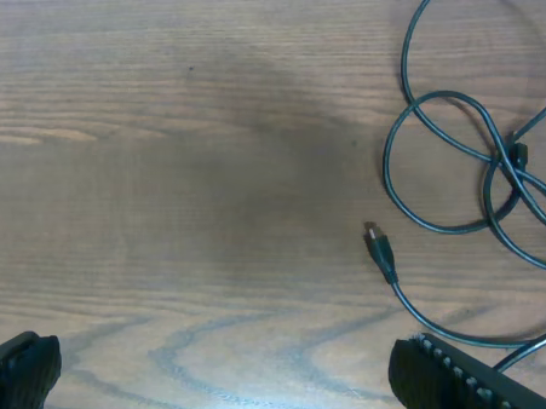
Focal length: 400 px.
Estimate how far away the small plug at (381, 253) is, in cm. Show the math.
Real size ≈ 5.9 cm
Endpoints: (370, 223), (393, 284)
Size in pixels = √((393 − 370)² + (284 − 223)²) = 65 px
Distance from the camera = focal length × real size / size in pixels = 400 × 5.9 / 65 = 36.3 cm
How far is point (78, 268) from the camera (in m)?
0.37
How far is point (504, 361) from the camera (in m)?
0.32
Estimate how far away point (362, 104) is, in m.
0.40
